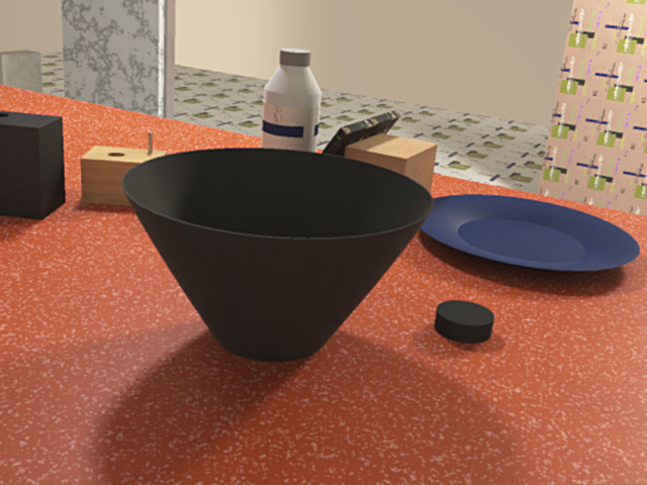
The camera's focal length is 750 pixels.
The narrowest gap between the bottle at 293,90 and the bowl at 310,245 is 0.242 m.
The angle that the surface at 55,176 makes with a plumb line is 0 degrees.
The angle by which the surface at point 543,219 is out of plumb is 68 degrees.
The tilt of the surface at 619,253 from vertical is 78 degrees.
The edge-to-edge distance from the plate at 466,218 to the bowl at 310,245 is 0.124 m.
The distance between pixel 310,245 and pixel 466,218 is 0.352 m.
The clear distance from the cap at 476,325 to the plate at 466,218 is 0.077 m.
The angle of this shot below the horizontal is 20 degrees.
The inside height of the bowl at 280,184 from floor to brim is 0.085 m.
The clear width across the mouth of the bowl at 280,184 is 0.163 m.
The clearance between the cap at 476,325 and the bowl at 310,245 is 0.054 m.
